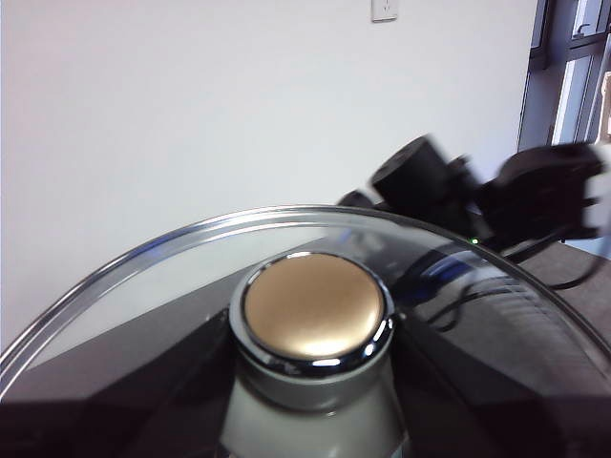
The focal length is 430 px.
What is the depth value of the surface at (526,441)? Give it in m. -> 0.060m.
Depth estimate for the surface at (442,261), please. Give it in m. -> 0.184m.
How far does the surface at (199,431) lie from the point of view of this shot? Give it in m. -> 0.095m.
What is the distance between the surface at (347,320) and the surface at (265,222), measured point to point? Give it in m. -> 0.109m.
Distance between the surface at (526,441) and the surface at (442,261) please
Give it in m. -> 0.127m.
